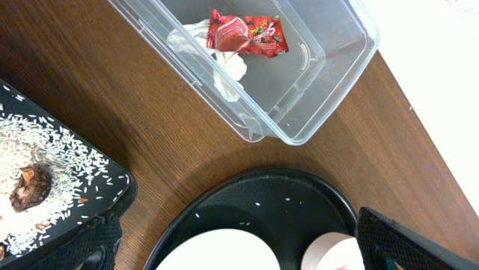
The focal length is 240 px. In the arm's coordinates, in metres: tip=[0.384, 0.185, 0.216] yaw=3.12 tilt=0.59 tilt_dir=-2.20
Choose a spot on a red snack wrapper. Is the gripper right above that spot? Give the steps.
Red snack wrapper: at (247, 34)
Spot straight below the gripper: (175, 164)
Offset right in the picture: about 0.082 m
Offset up in the picture: about 0.165 m
Picture right, in the arm's axes = (cos(yaw), sin(yaw)) = (cos(3.12), sin(3.12)) = (-1.000, 0.022)
Picture up, in the arm's axes = (-sin(yaw), cos(yaw)) = (-0.022, -1.000)
Move = offset right * picture right + offset up * picture up = 0.082 * (-1.000, 0.022) + 0.165 * (-0.022, -1.000) = (-0.086, -0.163) m
New position = tip + move = (0.384, 0.185) + (-0.086, -0.163) = (0.298, 0.022) m
Distance to move = sqrt((-0.086)^2 + (-0.163)^2) = 0.184 m
Lined up (within 0.02 m)? 0.184 >= 0.02, so no
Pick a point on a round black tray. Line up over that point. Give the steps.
Round black tray: at (278, 203)
Spot straight below the gripper: (175, 164)
Offset right in the picture: about 0.149 m
Offset up in the picture: about -0.061 m
Picture right, in the arm's axes = (cos(yaw), sin(yaw)) = (cos(3.12), sin(3.12)) = (-1.000, 0.022)
Picture up, in the arm's axes = (-sin(yaw), cos(yaw)) = (-0.022, -1.000)
Move = offset right * picture right + offset up * picture up = 0.149 * (-1.000, 0.022) + (-0.061) * (-0.022, -1.000) = (-0.148, 0.064) m
New position = tip + move = (0.384, 0.185) + (-0.148, 0.064) = (0.236, 0.249) m
Distance to move = sqrt((-0.148)^2 + 0.064^2) = 0.161 m
Lined up before moving (within 0.02 m)? 0.161 >= 0.02, so no
